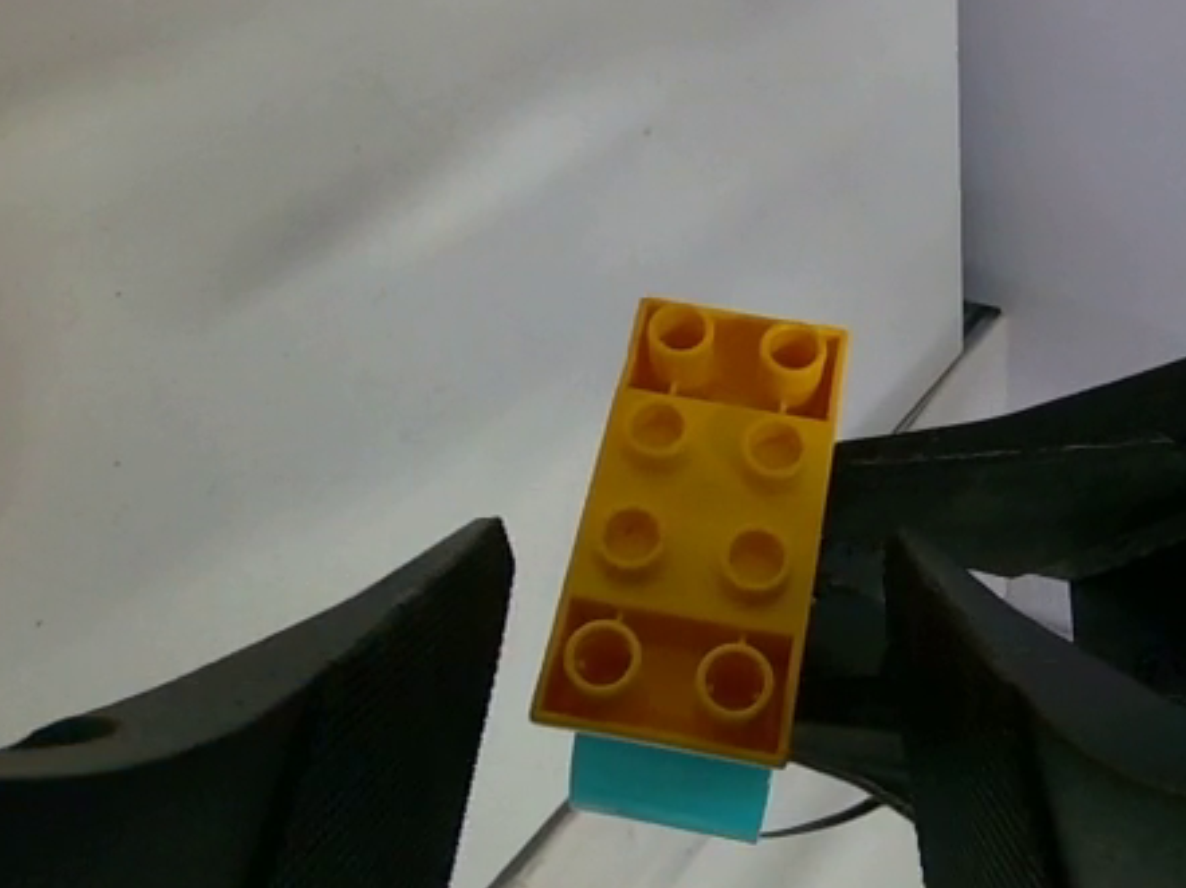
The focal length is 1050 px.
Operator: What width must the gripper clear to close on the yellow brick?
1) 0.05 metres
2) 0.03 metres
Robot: 2
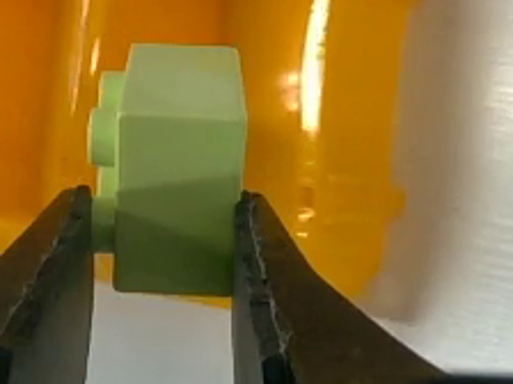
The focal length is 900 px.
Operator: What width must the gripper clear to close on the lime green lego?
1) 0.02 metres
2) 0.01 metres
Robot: 1
